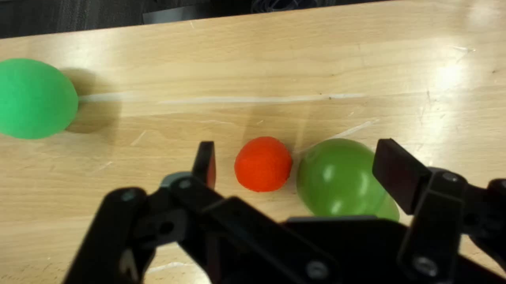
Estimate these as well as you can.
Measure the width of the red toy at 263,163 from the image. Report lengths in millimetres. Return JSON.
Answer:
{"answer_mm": 44}
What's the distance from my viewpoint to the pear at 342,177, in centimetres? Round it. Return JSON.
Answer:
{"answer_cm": 20}
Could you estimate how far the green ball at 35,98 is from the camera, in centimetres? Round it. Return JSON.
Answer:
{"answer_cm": 20}
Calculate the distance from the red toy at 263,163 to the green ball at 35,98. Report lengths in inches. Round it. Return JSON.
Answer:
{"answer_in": 7}
